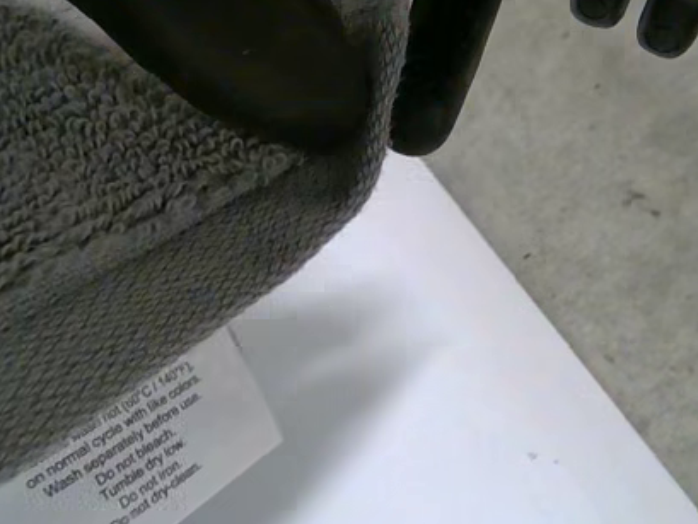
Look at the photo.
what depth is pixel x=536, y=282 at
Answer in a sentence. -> Pixel x=536, y=282 lies at roughly 0.509 m from the camera.
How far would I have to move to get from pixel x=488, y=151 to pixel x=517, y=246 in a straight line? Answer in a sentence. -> Pixel x=488, y=151 and pixel x=517, y=246 sit about 0.077 m from each other.
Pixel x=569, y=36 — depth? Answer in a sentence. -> Seen from the camera, pixel x=569, y=36 lies at a depth of 0.472 m.
